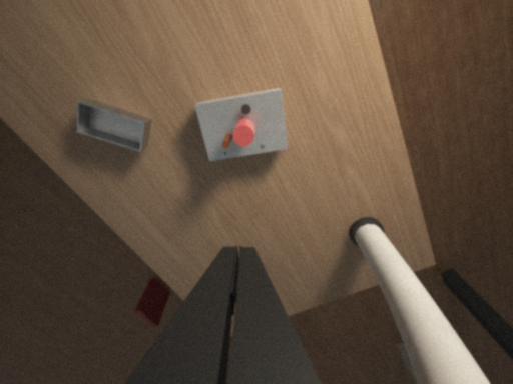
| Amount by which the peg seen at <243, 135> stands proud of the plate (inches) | 2.4 inches |
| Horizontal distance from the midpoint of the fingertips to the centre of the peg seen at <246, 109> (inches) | 0.9 inches |
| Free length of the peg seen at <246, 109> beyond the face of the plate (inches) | 0.4 inches |
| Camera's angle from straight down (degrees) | 27 degrees |
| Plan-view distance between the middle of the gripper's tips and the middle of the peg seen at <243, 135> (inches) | 0.7 inches |
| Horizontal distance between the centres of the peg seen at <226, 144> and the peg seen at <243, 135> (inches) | 1.5 inches |
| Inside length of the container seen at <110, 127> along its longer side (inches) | 4.9 inches |
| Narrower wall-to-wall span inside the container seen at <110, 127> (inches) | 2.3 inches |
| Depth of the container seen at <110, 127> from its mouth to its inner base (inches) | 1.5 inches |
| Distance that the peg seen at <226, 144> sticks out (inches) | 2.3 inches |
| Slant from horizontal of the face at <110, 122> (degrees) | 0 degrees |
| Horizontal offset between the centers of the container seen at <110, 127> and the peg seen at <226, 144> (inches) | 9.5 inches |
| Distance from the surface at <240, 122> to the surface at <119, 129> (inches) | 11.2 inches |
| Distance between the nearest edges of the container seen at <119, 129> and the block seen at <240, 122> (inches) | 4.3 inches |
